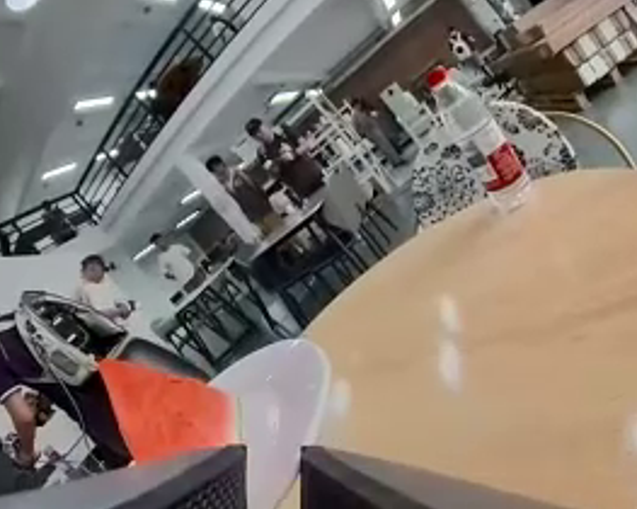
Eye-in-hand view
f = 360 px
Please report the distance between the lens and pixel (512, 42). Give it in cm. 272.3 centimetres.
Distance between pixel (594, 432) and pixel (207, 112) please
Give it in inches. 190.7 inches.
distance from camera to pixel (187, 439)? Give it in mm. 140 millimetres.
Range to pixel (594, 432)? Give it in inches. 6.9 inches.
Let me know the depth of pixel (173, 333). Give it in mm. 3758 millimetres.
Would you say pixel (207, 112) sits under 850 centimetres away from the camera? Yes.
